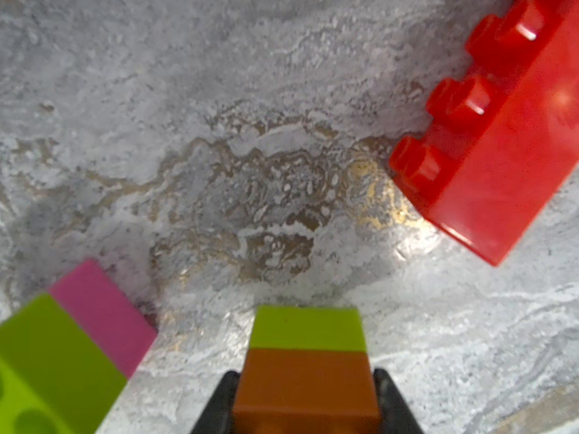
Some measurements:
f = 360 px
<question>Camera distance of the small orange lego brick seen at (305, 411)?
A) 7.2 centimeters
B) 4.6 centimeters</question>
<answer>A</answer>
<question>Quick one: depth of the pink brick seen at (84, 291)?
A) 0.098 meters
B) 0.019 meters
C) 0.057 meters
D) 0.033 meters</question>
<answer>A</answer>
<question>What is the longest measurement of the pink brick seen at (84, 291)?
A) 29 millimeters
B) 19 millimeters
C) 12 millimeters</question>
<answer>A</answer>
